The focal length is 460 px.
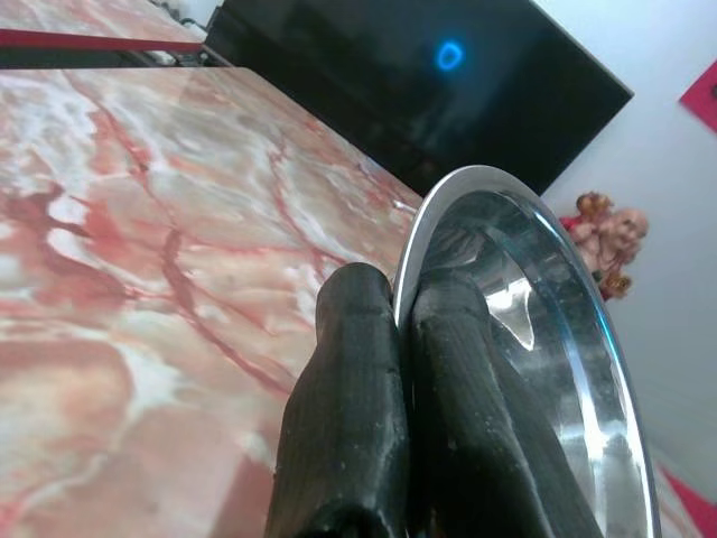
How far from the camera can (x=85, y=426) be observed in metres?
0.20

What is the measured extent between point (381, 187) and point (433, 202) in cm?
73.1

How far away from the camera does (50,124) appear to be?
1.127 ft

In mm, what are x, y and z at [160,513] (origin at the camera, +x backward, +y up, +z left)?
(-191, -102, 85)

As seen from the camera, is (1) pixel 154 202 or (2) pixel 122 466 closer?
(2) pixel 122 466

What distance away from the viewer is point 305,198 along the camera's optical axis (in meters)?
0.56

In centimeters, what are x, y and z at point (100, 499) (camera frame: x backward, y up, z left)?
(-18.1, -9.1, 10.4)

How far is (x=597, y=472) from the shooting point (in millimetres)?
179

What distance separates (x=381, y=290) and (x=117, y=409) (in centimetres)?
18.3

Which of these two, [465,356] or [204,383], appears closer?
[465,356]

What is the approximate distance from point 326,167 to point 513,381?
2.185 feet

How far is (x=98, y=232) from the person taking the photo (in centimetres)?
29.0

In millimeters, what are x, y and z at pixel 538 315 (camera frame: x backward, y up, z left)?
(-191, -19, -74)

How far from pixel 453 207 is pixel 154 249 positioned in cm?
24.7

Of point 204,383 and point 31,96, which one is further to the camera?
point 31,96

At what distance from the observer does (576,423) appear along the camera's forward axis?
0.19 meters

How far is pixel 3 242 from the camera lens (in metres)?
0.24

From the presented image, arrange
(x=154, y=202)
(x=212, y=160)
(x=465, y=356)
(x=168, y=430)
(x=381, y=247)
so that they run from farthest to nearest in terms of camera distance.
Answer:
(x=381, y=247) > (x=212, y=160) > (x=154, y=202) > (x=168, y=430) > (x=465, y=356)

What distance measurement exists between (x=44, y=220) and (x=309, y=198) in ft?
1.06

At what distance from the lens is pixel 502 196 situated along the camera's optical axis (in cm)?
15.5

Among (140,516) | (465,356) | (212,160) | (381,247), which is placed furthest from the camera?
(381,247)

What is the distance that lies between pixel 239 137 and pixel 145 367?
0.40m

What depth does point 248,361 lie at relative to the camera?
28.9 centimetres
